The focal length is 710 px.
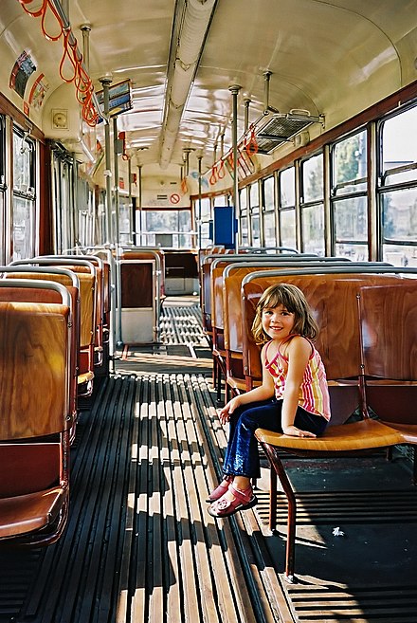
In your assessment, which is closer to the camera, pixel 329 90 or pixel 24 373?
pixel 24 373

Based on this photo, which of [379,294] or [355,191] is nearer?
[379,294]

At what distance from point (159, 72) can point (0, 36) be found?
307 centimetres

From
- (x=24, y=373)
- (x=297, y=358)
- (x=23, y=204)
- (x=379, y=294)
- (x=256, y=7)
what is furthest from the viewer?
(x=23, y=204)

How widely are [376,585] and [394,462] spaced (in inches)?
50.2

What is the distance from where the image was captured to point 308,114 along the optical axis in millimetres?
7504

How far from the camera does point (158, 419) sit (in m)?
4.24

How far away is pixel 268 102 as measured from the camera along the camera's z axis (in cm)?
838

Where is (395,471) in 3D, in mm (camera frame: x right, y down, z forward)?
(865, 740, 3291)

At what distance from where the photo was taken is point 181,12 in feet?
18.0

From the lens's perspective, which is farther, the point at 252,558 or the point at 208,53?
the point at 208,53

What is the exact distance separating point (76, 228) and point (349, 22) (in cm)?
462

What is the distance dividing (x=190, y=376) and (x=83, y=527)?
292 cm

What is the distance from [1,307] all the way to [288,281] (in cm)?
138

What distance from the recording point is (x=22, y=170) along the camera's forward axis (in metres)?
6.64

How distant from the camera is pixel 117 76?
7.63 m

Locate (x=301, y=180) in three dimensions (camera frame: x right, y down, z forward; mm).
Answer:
(1134, -1589, 8648)

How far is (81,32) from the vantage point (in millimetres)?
5906

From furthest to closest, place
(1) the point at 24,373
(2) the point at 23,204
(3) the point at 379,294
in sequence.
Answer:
(2) the point at 23,204, (3) the point at 379,294, (1) the point at 24,373

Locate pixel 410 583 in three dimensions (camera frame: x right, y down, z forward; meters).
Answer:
(0.63, 0.85, 2.22)

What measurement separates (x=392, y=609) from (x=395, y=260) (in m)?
3.64

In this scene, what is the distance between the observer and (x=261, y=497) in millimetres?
2973

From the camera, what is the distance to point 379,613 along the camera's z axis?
2.04m
